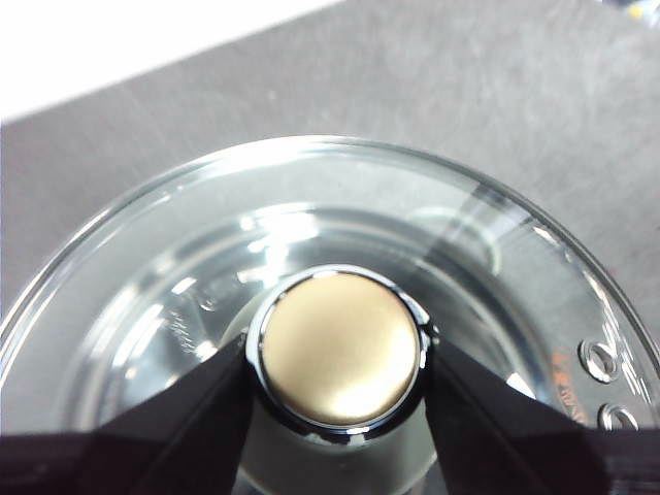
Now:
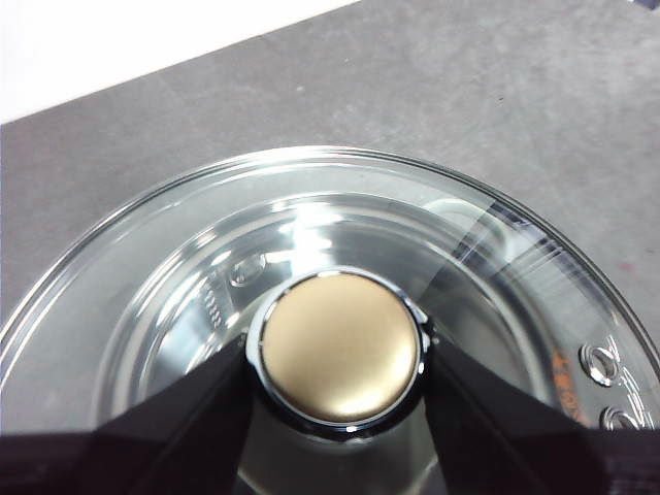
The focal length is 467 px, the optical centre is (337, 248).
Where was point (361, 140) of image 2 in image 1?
hidden
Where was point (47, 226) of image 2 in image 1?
[4, 249]
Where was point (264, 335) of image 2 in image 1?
moved
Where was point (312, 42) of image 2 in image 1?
[284, 47]
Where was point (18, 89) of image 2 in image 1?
out of view
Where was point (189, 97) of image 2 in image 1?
[154, 107]
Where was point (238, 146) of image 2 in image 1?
hidden
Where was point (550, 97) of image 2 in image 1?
[527, 99]
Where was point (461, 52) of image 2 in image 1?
[436, 54]
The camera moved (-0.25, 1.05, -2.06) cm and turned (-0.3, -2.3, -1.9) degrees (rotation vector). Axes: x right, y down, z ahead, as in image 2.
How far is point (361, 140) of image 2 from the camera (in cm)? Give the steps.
In image 1: hidden, so can't triangulate
Estimated depth ≈ 53.4 cm
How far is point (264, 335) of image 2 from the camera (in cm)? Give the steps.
In image 1: it moved, so can't triangulate
Estimated depth ≈ 10.7 cm
